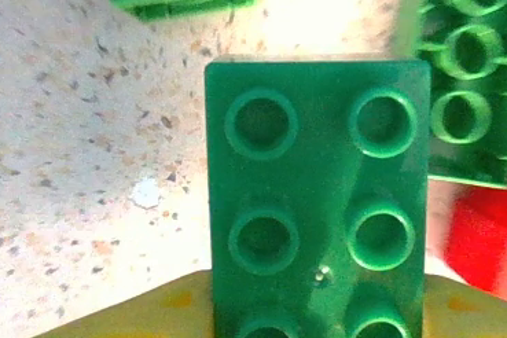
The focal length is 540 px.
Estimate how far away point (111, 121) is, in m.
0.141
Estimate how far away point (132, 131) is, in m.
0.141
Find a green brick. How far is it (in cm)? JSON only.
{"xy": [319, 144], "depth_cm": 7.4}
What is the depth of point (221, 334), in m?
0.076
